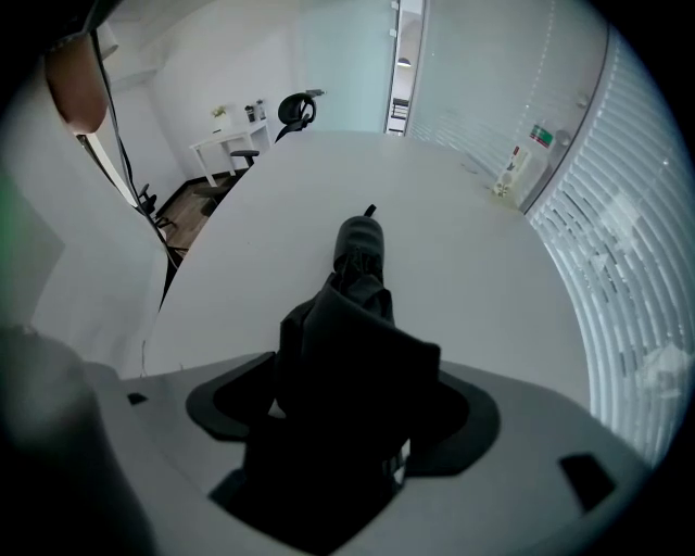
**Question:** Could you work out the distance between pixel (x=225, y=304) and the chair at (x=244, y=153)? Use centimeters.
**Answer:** The straight-line distance between pixel (x=225, y=304) and the chair at (x=244, y=153) is 118.4 cm.

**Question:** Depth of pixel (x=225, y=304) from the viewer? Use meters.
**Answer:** From where the picture was taken, pixel (x=225, y=304) is about 0.130 m away.

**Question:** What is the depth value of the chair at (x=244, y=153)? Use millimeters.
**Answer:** The depth of the chair at (x=244, y=153) is 806 mm.

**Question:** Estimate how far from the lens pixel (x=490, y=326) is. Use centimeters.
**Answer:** Relative to the camera, pixel (x=490, y=326) sits at a depth of 12.4 cm.

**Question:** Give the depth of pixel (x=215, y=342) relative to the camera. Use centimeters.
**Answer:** The z-distance from the camera to pixel (x=215, y=342) is 11.2 cm.

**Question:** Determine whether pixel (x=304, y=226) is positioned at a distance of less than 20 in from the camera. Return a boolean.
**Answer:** True

